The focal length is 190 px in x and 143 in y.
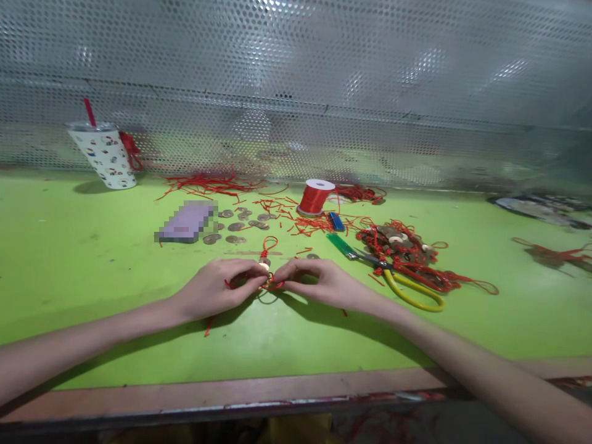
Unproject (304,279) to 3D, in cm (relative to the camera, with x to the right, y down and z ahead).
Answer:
(1.2, 12.2, 31.5)

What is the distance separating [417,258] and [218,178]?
56.6cm

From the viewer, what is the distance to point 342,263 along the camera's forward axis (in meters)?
0.375

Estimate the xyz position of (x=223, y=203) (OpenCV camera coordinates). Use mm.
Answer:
(-183, -61, 470)

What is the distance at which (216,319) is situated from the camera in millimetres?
232

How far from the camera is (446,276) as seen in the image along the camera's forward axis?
392mm

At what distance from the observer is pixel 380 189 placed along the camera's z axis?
744 millimetres

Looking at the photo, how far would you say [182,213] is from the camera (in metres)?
0.396

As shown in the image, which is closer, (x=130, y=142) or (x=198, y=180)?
(x=130, y=142)

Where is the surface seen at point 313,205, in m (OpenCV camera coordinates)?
(0.041, -0.055, 0.497)

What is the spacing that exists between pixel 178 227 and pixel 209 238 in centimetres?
7.5

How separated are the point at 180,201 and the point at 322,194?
1.126ft

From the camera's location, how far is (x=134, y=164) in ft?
1.418

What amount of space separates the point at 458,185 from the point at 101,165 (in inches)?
47.52

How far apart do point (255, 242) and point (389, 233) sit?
0.279m

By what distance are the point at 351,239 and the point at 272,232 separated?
0.564 feet

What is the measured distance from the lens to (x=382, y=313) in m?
0.235

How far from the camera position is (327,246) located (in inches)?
15.96

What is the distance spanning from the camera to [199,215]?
39.8 cm
